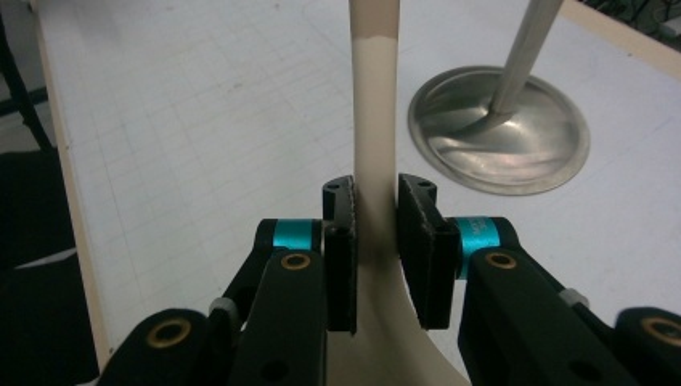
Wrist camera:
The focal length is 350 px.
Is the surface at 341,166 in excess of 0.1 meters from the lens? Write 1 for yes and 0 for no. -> 1
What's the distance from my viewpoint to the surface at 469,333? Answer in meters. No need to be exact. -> 0.07 meters
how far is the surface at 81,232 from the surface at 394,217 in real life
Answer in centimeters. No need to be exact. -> 27 centimeters
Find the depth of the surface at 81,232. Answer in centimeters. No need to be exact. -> 27 centimeters
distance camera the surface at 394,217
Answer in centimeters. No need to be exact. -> 11 centimeters
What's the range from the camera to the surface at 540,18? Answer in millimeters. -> 216 millimeters
